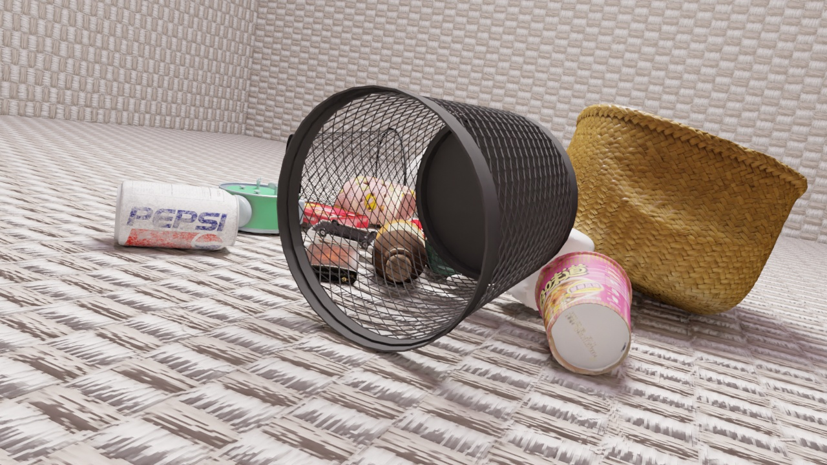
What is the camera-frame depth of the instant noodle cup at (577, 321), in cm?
56.4
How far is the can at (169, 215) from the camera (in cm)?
72.7
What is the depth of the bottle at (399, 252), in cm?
73.8
